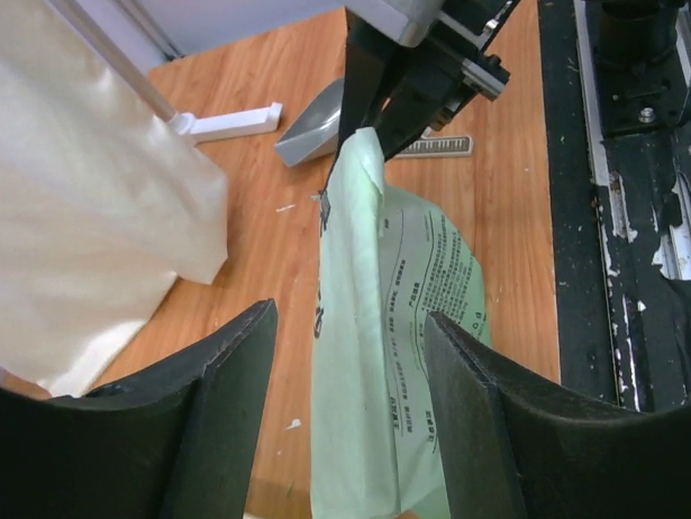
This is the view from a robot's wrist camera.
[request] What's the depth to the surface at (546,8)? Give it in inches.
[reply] 20.7 inches
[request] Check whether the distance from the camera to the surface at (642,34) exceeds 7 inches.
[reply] yes
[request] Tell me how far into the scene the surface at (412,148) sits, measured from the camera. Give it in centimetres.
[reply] 48.8 centimetres
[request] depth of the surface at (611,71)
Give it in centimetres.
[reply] 42.7 centimetres
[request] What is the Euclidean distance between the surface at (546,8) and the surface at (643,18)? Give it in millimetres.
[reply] 182 millimetres
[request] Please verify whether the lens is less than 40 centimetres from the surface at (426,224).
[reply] yes
